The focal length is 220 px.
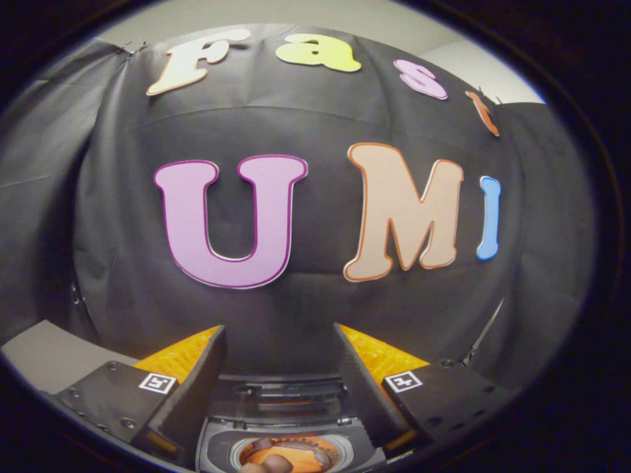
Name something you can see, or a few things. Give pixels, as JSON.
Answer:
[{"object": "washing machine", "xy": [290, 430]}, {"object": "thin light strip", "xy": [482, 338]}]

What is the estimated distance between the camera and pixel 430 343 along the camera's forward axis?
0.520m

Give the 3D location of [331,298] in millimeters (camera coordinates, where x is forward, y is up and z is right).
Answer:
(430, -147, 36)

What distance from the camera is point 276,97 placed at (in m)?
0.348

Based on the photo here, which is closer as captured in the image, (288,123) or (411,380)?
(411,380)

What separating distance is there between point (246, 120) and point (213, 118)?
0.073m

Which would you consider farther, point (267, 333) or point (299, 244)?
point (267, 333)

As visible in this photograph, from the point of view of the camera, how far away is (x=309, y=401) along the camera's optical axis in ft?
0.753

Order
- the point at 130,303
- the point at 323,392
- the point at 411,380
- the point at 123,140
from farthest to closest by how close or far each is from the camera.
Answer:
the point at 130,303
the point at 123,140
the point at 323,392
the point at 411,380

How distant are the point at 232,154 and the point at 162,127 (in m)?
0.207

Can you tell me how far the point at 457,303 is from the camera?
0.509 metres

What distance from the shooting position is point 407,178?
1.277 feet

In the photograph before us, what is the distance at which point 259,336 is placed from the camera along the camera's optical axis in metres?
0.441

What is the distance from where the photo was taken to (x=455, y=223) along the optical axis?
17.64 inches

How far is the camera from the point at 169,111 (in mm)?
319

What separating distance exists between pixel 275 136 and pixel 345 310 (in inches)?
16.92

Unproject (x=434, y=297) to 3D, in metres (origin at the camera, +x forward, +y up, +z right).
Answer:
(0.480, -0.173, 0.315)

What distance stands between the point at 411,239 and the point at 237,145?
1.312 feet
